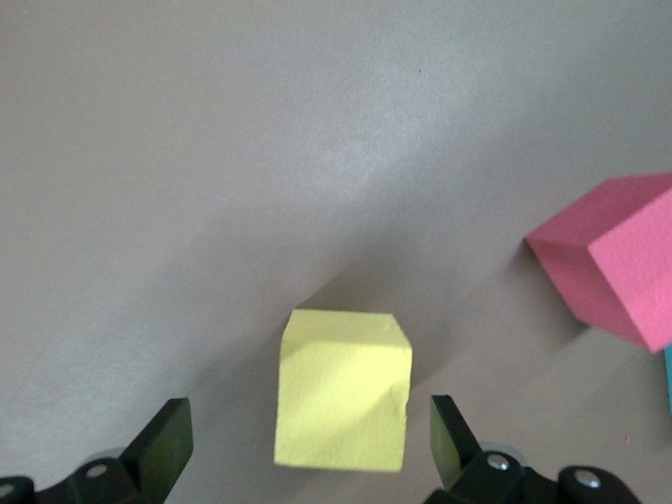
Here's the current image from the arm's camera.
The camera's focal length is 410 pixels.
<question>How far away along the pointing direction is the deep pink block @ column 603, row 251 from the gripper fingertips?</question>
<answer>2.0 centimetres</answer>
